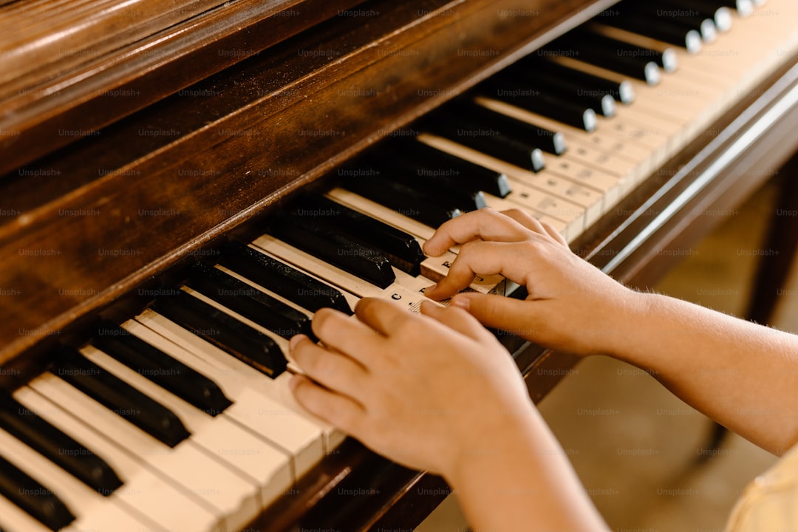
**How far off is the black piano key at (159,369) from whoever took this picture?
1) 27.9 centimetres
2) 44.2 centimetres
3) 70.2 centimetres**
3)

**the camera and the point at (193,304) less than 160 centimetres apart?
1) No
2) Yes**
2)

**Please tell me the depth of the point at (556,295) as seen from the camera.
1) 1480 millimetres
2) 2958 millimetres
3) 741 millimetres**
3)

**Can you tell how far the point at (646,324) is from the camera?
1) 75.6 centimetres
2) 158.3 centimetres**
1)

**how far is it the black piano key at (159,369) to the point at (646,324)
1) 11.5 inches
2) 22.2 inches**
1)

